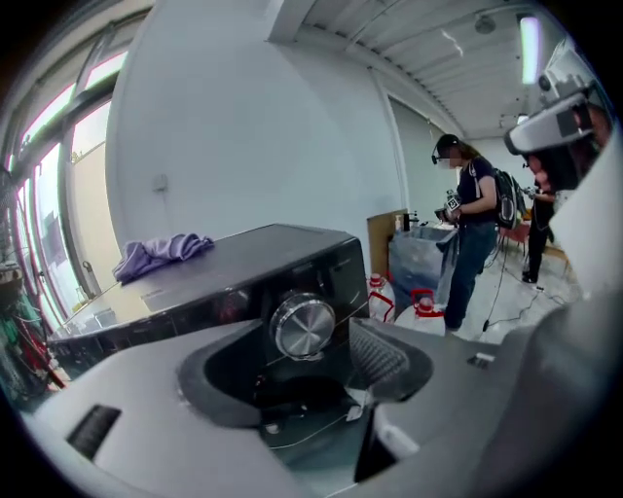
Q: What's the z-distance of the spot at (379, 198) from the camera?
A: approximately 46.5 in
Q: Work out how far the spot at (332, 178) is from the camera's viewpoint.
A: approximately 37.4 in
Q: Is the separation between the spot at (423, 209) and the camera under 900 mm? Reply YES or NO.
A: NO
